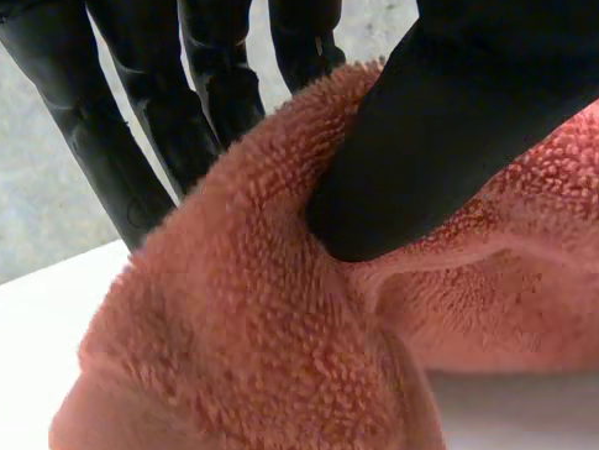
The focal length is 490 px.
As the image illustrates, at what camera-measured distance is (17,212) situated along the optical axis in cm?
59.2

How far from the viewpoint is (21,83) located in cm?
56.4

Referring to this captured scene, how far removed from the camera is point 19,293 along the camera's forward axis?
52.6 centimetres

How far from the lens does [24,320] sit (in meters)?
0.429

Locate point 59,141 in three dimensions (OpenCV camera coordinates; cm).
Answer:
(-29.3, -10.2, 59.0)

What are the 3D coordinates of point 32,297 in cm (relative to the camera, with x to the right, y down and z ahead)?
(-27.7, 7.5, 49.1)

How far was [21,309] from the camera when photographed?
46.4cm

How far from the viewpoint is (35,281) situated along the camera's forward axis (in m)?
0.561

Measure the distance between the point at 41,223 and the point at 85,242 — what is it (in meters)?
0.058

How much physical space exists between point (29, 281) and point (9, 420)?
34.6 cm

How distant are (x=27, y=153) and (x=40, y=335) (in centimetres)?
29.5

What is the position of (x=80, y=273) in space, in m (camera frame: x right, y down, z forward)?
(-0.240, 0.054, 0.523)

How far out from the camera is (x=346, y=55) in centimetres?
67.3

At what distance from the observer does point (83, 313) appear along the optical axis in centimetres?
39.4

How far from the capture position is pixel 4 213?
58.8cm
